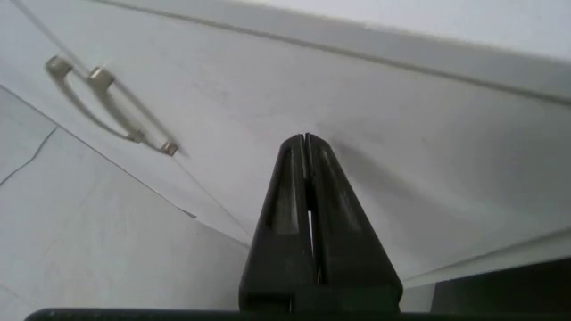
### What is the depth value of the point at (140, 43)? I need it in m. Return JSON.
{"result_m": 0.154}

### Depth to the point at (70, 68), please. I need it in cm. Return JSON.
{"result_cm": 21.4}

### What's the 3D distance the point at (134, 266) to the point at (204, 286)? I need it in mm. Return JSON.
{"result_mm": 258}

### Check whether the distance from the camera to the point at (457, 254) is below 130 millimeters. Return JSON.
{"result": false}

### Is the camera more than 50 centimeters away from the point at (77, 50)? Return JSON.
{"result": false}

